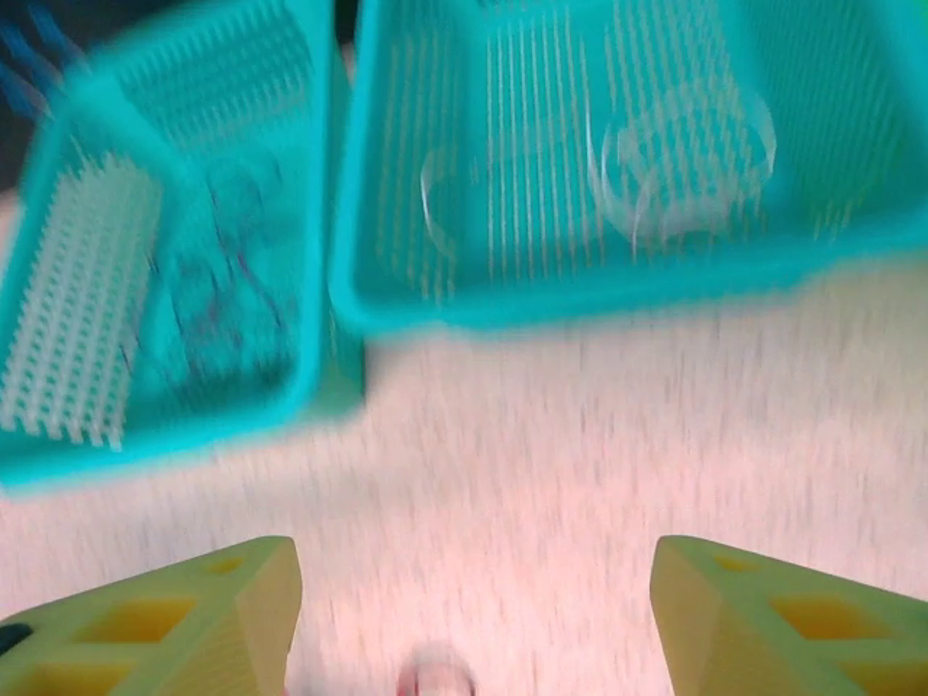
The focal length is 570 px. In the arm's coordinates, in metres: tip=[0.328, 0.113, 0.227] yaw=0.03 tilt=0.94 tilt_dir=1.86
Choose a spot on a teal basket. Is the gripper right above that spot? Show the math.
Teal basket: at (569, 158)
Going straight down, the gripper lands at: (625, 598)
Gap right in the picture ≈ -0.002 m
Gap up in the picture ≈ 0.272 m
Picture right, in the arm's axes = (cos(yaw), sin(yaw)) = (cos(0.03), sin(0.03)) = (1.000, 0.030)
Picture up, in the arm's axes = (-sin(yaw), cos(yaw)) = (-0.030, 1.000)
Move = gap right · picture right + gap up · picture up = -0.002 · (1.000, 0.030) + 0.272 · (-0.030, 1.000) = (-0.010, 0.272) m
Target = tip + move = (0.328, 0.113) + (-0.010, 0.272) = (0.318, 0.385) m
Length of the move = √((-0.010)² + 0.272²) = 0.272 m
Lined up (within 0.02 m)? 0.272 ≥ 0.02, so no
